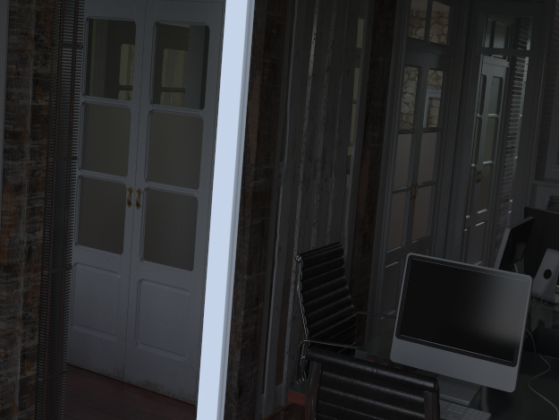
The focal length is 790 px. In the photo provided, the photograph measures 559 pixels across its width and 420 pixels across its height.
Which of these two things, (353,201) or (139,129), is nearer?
(139,129)

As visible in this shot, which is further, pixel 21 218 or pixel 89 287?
pixel 89 287

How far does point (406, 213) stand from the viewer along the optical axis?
18.5 feet

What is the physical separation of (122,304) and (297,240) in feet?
3.67

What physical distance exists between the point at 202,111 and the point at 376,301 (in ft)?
6.10

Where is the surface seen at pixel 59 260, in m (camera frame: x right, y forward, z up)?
(-0.78, 2.91, -0.18)

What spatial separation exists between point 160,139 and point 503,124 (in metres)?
4.10

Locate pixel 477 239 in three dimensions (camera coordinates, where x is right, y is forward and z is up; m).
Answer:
(1.84, 7.26, -0.28)

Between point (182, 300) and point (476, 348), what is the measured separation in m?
2.02

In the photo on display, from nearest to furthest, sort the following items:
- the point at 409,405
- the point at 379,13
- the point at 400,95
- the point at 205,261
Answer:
the point at 409,405, the point at 205,261, the point at 379,13, the point at 400,95

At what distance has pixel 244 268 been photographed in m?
3.85

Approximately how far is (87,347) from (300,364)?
1.68 m

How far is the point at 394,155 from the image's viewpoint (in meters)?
5.11

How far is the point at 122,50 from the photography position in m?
4.50

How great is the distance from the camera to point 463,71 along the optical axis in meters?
6.09

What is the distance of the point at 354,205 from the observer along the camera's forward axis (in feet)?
16.0

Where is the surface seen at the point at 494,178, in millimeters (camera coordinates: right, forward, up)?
(2045, 7408, 296)

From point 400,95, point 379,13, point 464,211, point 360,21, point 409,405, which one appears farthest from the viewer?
point 360,21

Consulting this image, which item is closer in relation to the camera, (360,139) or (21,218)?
(21,218)

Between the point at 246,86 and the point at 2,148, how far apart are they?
7.63 ft

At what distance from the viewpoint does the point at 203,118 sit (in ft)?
13.9

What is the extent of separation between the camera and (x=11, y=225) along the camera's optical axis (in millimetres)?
2731

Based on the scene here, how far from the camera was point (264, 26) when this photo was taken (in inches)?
144
